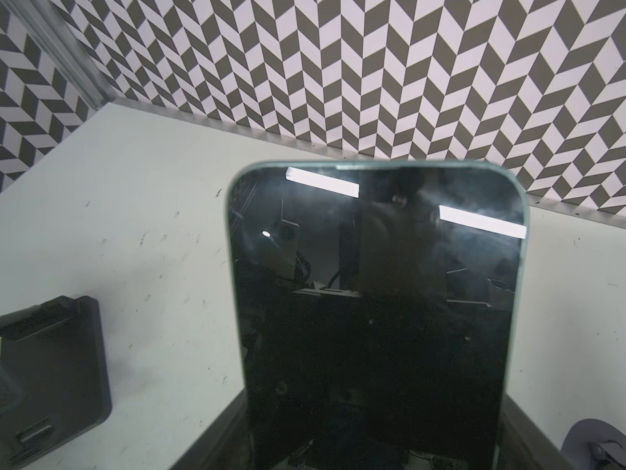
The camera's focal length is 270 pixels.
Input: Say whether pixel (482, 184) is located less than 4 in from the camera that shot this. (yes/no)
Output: Yes
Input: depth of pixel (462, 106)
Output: 11.4 in
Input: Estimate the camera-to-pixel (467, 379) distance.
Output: 2.4 in
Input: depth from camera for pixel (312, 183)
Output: 2.6 in
